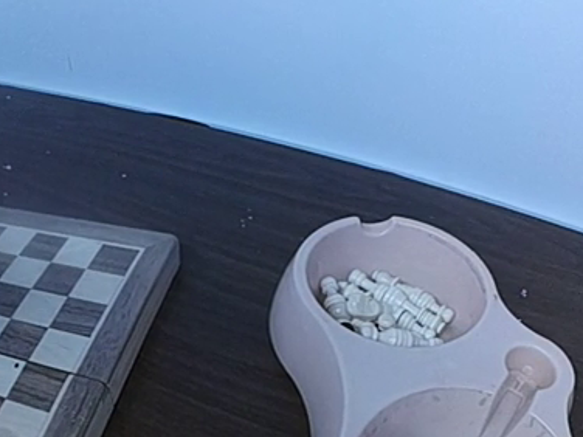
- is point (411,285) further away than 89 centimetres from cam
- No
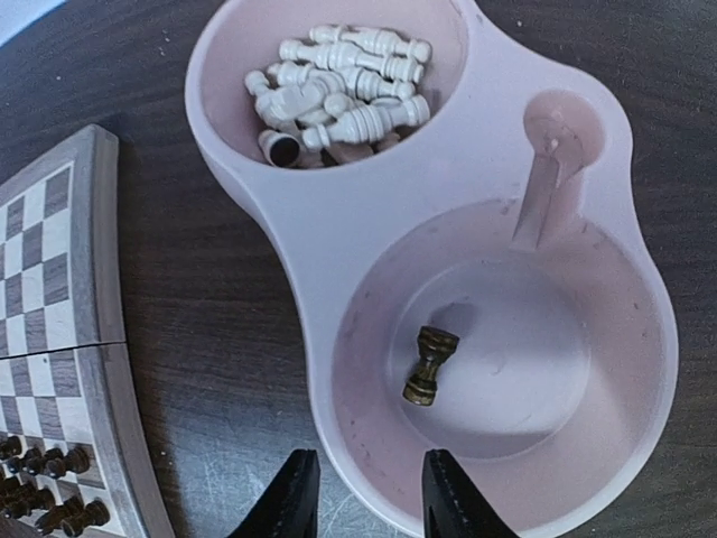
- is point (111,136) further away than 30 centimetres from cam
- No
